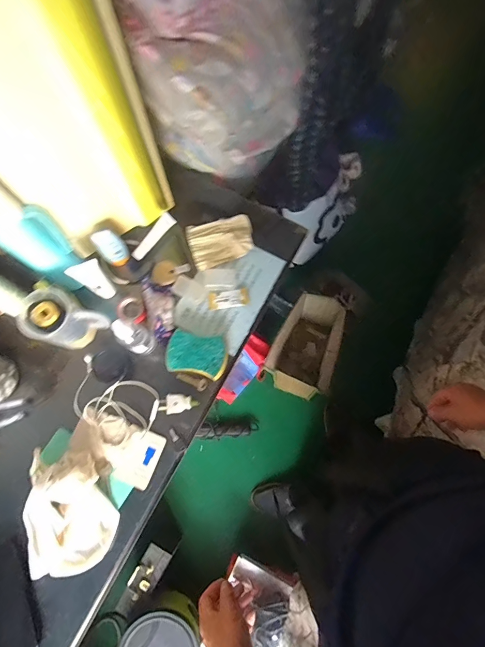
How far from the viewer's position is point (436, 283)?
1.81m

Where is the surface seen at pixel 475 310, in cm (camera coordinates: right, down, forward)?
(61.6, -3.5, 93.5)

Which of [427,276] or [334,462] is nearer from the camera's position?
[334,462]

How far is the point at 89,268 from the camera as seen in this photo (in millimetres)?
586

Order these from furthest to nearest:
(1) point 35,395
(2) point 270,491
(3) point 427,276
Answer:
1. (3) point 427,276
2. (2) point 270,491
3. (1) point 35,395

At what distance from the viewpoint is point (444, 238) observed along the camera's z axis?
1.65 meters

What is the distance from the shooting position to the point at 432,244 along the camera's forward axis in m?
1.73

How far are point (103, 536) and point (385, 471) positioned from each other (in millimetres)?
1012

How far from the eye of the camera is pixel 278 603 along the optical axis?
1039 millimetres

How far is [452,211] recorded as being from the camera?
60.93 inches

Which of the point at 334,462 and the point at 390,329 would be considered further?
the point at 390,329

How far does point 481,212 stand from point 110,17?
61.26 inches

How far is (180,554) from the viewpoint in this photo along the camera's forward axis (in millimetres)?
1155

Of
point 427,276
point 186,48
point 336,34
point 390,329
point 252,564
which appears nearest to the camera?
point 186,48

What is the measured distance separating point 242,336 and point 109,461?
313 millimetres

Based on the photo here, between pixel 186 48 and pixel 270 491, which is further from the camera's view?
pixel 270 491

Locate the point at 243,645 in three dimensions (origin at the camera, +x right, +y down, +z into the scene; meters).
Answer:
(0.002, 0.438, 0.481)

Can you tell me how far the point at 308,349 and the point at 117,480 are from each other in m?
0.98

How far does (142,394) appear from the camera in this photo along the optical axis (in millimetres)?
626

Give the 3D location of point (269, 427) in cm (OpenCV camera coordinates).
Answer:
(10.3, 40.2, 137.0)

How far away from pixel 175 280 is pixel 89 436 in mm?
308

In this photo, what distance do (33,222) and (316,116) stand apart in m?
0.50

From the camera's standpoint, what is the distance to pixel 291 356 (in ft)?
4.61
